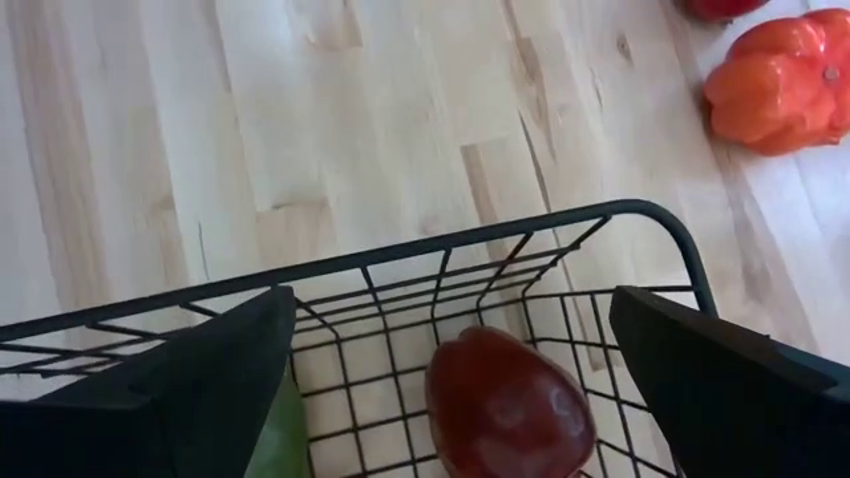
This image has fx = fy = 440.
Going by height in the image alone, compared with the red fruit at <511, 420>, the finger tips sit higher.
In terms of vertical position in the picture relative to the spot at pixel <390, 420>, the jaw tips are further up.
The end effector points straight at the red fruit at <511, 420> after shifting 0.026m right and 0.078m down.
